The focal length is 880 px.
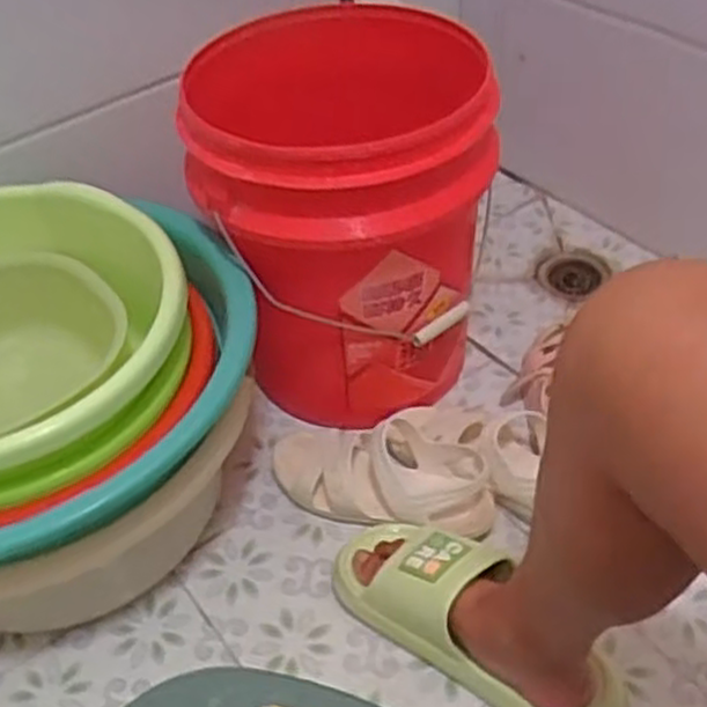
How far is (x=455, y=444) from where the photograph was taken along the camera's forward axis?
0.916m

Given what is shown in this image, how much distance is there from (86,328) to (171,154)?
24.6cm

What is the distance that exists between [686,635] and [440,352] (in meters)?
0.371

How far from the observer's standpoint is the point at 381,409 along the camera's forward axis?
1019mm

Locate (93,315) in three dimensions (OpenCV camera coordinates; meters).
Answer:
(-0.294, -0.043, 0.993)

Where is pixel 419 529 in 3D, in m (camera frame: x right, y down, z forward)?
(0.066, 0.175, 0.890)

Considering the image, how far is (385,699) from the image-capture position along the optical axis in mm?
796

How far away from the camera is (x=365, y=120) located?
1.041 metres

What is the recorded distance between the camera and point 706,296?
1.319 feet

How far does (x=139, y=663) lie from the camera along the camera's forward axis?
2.764ft

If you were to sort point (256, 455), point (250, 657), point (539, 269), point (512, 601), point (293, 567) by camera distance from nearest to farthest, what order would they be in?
point (512, 601), point (250, 657), point (293, 567), point (256, 455), point (539, 269)

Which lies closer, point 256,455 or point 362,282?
point 362,282

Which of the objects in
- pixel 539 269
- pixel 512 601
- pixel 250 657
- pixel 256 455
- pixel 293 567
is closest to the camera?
pixel 512 601

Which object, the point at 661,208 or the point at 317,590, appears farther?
the point at 661,208

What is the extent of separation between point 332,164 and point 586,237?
0.645 meters

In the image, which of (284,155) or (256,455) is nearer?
(284,155)

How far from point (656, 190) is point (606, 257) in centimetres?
14.0

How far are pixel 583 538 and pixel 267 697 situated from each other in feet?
0.670

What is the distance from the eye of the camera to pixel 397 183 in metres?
0.780

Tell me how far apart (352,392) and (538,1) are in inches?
23.89

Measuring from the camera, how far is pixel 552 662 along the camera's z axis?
71.6cm

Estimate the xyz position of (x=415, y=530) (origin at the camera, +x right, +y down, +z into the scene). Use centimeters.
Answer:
(6.2, 17.6, 88.8)

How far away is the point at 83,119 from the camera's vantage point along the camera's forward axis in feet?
3.269
